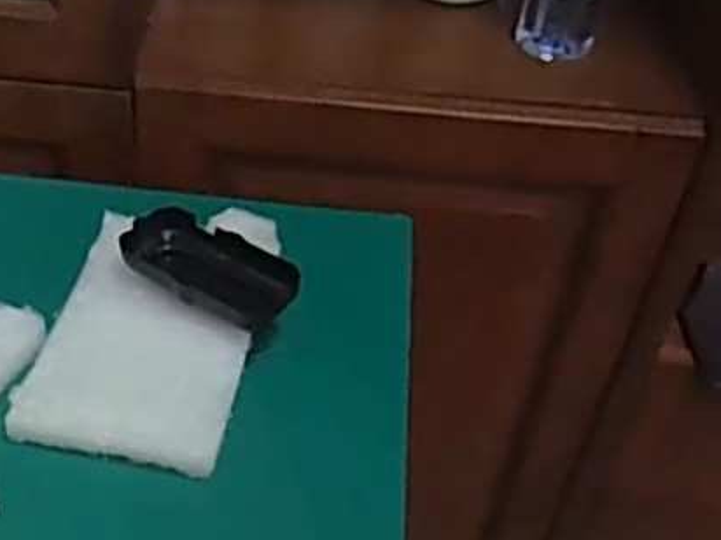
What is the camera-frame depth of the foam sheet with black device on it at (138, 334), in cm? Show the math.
Edges: (238, 208), (163, 470)
True span parallel to the image plane ≈ 15.8 cm
Span in the image = √((238 - 163)² + (470 - 208)²) = 273 px
Focal length ≈ 1100 px
Distance from the camera = focal length × true span / span in the image = 1100 × 15.8 / 273 = 63.7 cm
